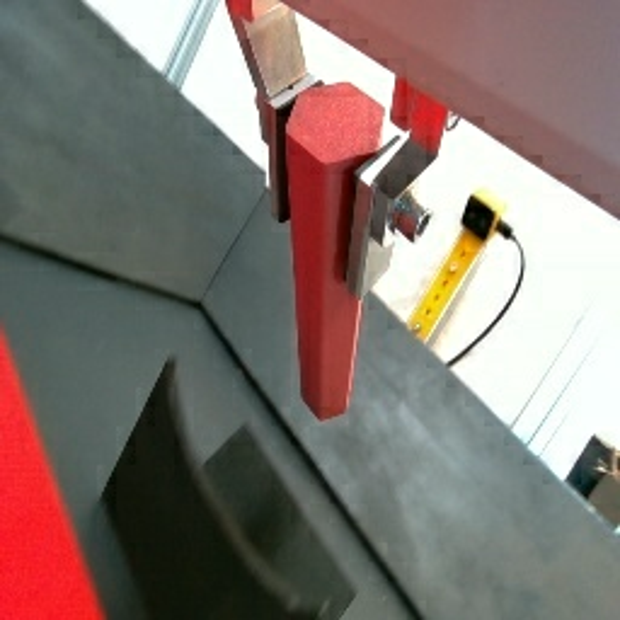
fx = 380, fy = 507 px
Point [209, 461] is less than 0.22 m from camera, true? Answer yes or no. No.
What distance is point [131, 105] from the camera at in m? 0.425 m from the camera.
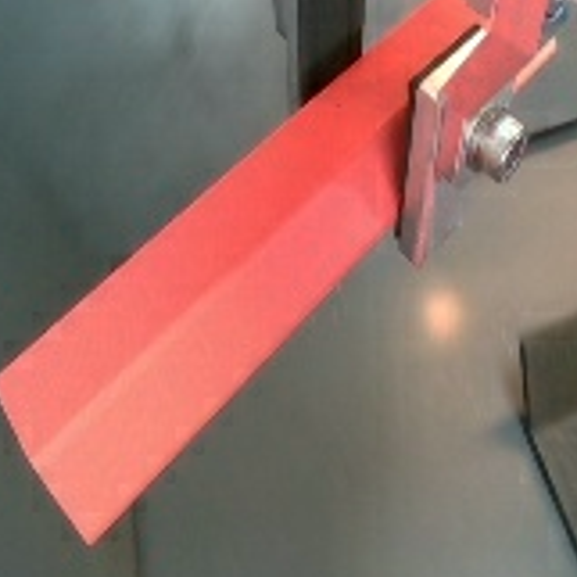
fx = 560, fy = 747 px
Point [345, 8] is less than 0.08 m from camera, true? Answer yes or no. No.
What distance is point [453, 442] from the camera at in m? 0.293 m from the camera.
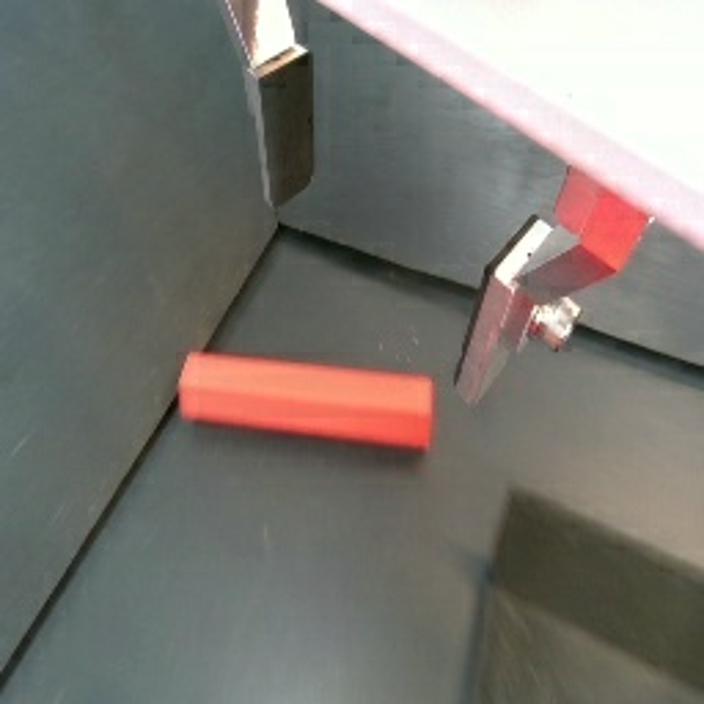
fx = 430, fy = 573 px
Point [273, 595] is less than 0.34 m from camera, true? Answer yes or no. Yes.
What distance is point [358, 31] from the camera at in m? 0.319 m from the camera.
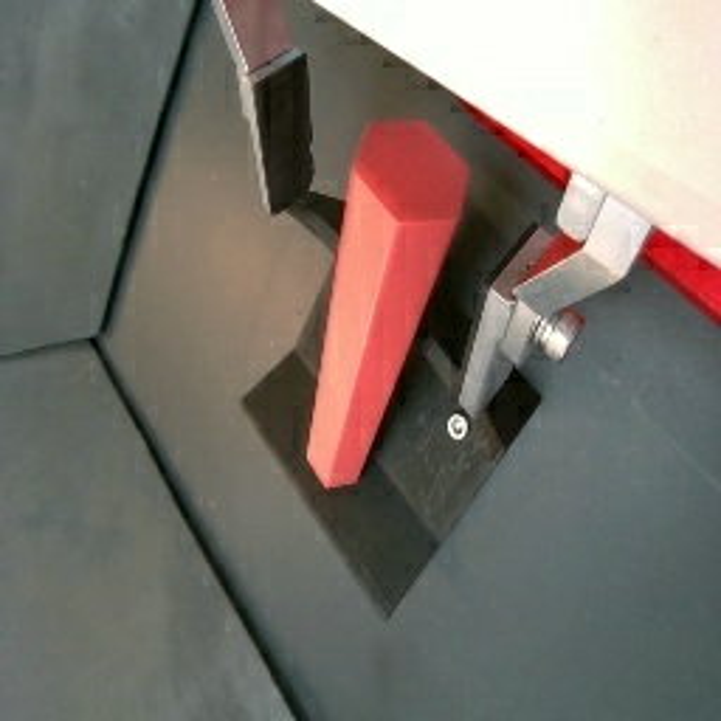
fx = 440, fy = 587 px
Point [204, 57] is less than 0.6 m from camera, true? Answer yes or no. Yes.
What distance is point [297, 38] from the camera at in m? 0.256 m from the camera.
